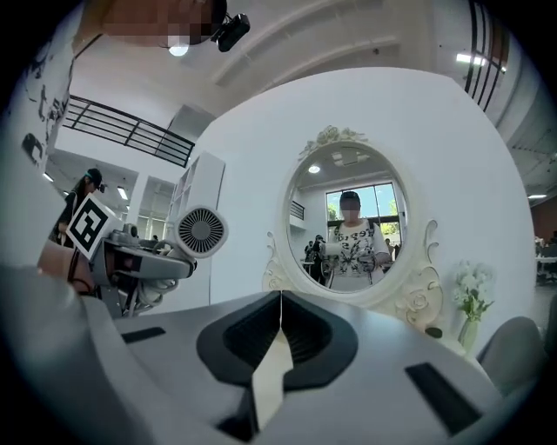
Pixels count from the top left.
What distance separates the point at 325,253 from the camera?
47.3 centimeters.
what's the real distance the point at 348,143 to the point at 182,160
402.6 centimeters.
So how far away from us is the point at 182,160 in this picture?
287.9 centimeters.
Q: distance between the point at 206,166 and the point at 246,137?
44.9 centimeters.
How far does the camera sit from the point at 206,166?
106.3 centimeters.
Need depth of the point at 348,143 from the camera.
45.9 centimeters.
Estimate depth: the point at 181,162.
286.1 centimeters.
